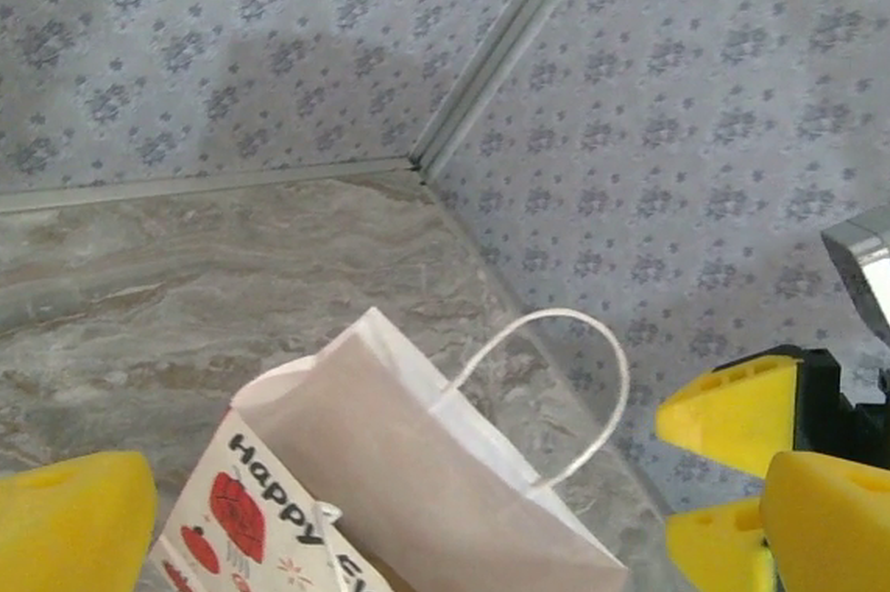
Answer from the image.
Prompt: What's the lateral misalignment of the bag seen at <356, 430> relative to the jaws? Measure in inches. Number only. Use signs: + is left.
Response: +2.7

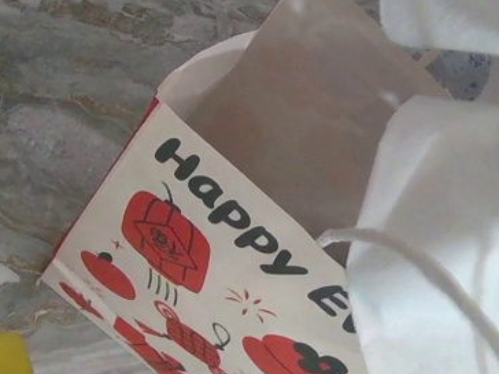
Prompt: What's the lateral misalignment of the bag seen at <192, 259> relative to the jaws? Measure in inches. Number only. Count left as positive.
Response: +1.7

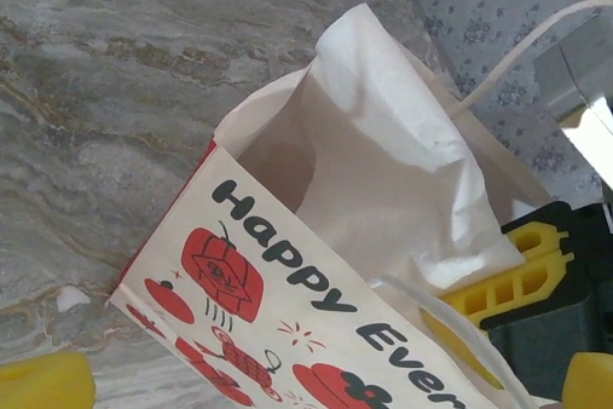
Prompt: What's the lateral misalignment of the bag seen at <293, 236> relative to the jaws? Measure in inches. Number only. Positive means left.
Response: +0.5

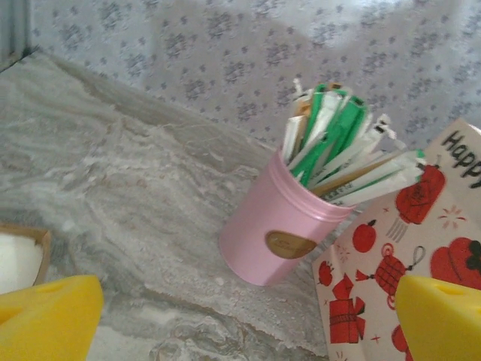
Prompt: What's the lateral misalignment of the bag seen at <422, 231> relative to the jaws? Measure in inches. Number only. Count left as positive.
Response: -6.5

